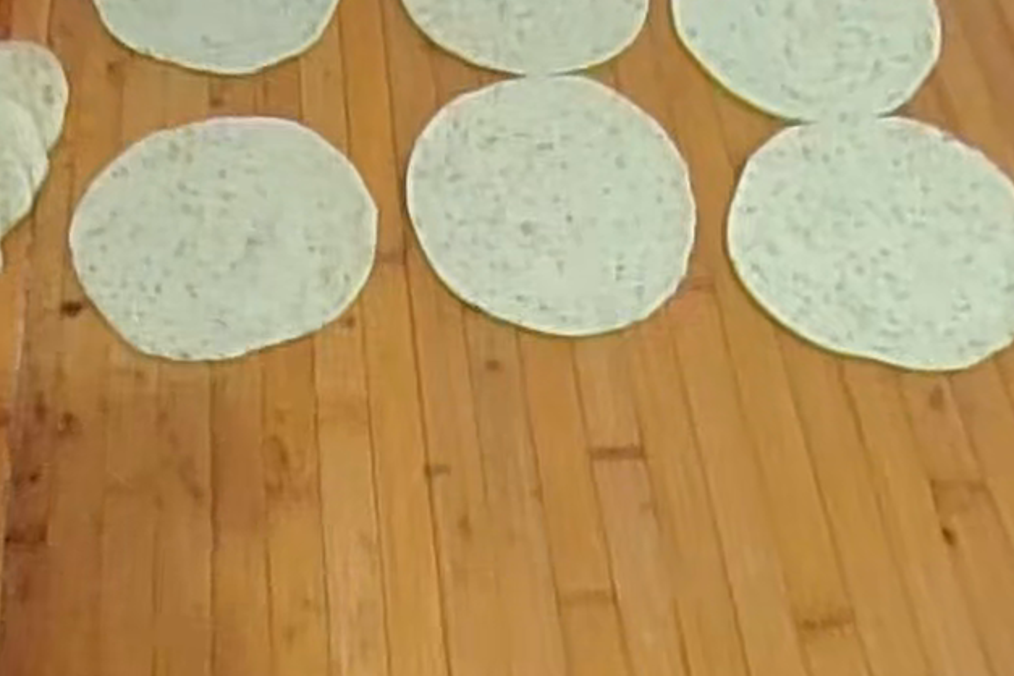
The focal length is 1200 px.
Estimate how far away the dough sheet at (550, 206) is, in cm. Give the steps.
Edge pixels: (404, 202), (695, 202)
Real size ≈ 13.2 cm
Size in pixels = 695 − 404 = 291 px
Depth = focal length × real size / size in pixels = 1200 × 13.2 / 291 = 54.4 cm
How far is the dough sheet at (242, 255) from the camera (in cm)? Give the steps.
Edge pixels: (68, 239), (378, 239)
Real size ≈ 14.1 cm
Size in pixels = 378 − 68 = 310 px
Depth = focal length × real size / size in pixels = 1200 × 14.1 / 310 = 54.6 cm
